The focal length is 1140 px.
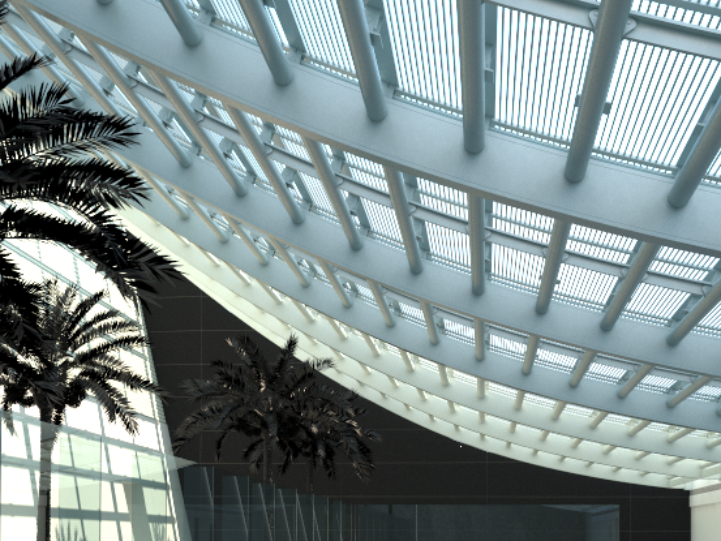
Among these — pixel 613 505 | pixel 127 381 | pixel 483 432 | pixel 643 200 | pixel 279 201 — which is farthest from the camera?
pixel 613 505

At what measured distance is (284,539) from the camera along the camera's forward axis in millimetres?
25540

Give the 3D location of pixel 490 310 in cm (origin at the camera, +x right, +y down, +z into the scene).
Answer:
(189, 59, 1671)

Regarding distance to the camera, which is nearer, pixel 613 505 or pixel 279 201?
pixel 279 201

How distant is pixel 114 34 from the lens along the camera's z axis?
1157cm

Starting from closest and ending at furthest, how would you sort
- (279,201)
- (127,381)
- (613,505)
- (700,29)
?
1. (700,29)
2. (279,201)
3. (127,381)
4. (613,505)

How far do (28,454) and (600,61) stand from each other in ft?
22.1

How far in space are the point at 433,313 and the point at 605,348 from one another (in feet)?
13.9

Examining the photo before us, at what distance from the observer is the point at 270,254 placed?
77.7 feet

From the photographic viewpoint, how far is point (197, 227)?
23.9 metres

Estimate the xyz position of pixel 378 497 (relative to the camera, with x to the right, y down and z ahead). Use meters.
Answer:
(0.66, 8.14, 40.75)

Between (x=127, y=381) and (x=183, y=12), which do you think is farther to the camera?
(x=127, y=381)

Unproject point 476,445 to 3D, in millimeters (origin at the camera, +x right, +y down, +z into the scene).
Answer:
(4148, 6147, 40292)

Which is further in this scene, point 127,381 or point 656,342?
point 127,381

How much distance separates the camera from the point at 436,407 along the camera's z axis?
3468 cm

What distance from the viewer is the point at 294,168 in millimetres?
14436

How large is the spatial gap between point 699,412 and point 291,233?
9486 mm

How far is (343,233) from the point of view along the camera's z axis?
17210mm

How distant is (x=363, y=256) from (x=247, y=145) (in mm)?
3470

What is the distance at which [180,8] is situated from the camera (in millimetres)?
10764

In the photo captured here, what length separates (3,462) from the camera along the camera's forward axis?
1081 centimetres

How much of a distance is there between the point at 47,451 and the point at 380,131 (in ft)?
15.7

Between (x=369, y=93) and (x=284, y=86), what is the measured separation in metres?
1.15
